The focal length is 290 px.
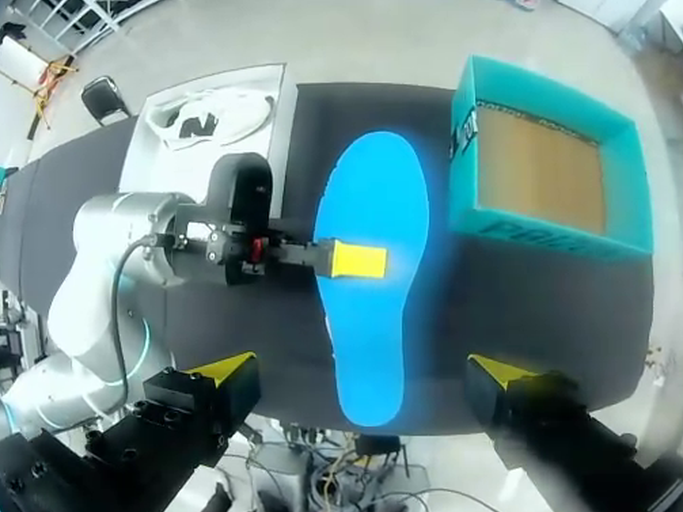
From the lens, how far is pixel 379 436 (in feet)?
3.530

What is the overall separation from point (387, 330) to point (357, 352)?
0.031 m

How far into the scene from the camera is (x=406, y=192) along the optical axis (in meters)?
0.214

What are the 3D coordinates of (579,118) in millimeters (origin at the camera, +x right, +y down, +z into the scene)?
(495, -294, 397)

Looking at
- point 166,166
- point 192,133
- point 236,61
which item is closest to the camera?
point 192,133

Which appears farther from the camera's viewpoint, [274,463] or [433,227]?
[274,463]

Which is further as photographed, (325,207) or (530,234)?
(530,234)

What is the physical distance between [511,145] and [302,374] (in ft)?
2.005

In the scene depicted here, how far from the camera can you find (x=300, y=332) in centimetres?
50.8

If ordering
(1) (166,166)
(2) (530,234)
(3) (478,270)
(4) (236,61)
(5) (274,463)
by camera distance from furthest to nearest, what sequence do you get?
(4) (236,61), (5) (274,463), (1) (166,166), (3) (478,270), (2) (530,234)

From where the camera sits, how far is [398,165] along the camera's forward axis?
0.217 metres

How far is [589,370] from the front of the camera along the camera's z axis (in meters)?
0.420

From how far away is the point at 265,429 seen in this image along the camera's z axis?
1.160m

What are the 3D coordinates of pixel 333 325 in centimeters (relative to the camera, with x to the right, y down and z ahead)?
(-0.7, 5.5, 22.5)

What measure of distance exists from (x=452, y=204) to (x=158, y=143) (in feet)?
2.231

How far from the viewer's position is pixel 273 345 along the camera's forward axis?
1.680ft

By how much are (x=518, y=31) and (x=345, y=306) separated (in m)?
2.243

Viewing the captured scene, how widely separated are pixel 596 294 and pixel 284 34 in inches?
81.21

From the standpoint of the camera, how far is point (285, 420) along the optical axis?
50.0cm

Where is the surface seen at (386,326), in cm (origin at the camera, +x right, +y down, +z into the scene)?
(3.4, 5.5, 21.7)

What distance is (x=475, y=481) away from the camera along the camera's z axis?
3.623ft

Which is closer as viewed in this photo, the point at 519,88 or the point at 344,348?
the point at 344,348

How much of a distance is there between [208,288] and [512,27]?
2309mm
